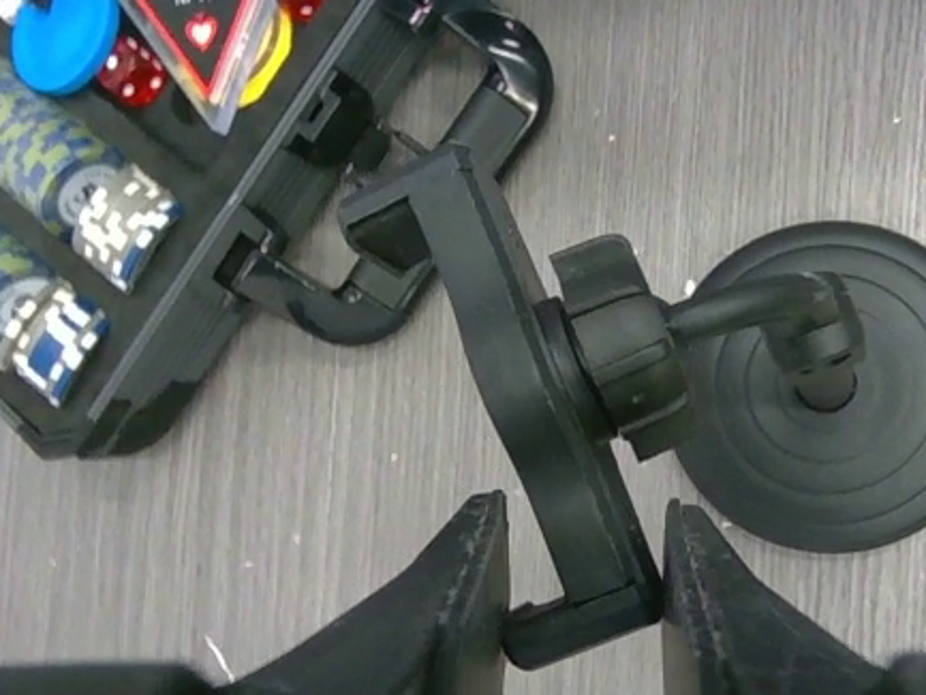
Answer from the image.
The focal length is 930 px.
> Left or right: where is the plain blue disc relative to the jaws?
Left.
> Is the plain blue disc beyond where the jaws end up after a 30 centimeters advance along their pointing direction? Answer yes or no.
No.
